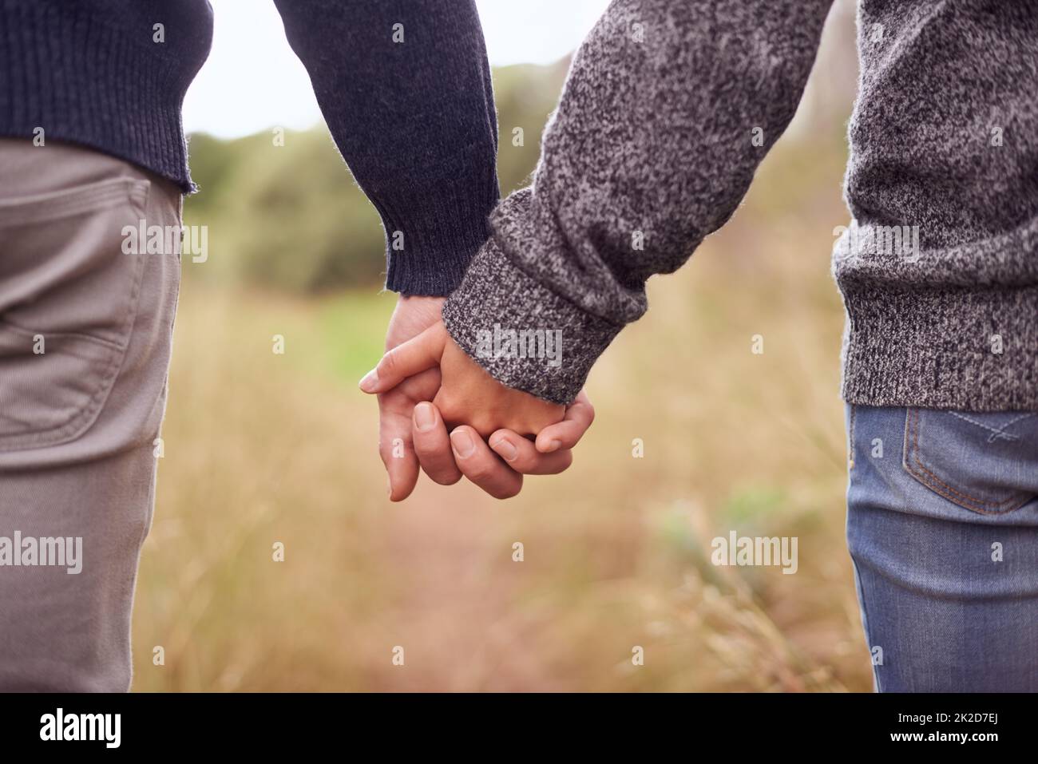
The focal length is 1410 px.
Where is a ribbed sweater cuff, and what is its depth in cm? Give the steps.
Pixel: (524, 328)
Opposite edges: (462, 284), (587, 374)
Size in the image = sqrt((587 - 462)^2 + (374 - 284)^2) = 154 px
Actual size ≈ 9.5 cm
Distance from the camera = focal length * actual size / size in the image = 1410 * 9.5 / 154 = 87.0 cm
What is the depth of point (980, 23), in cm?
74.9
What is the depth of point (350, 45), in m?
0.892
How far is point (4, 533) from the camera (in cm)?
74.7
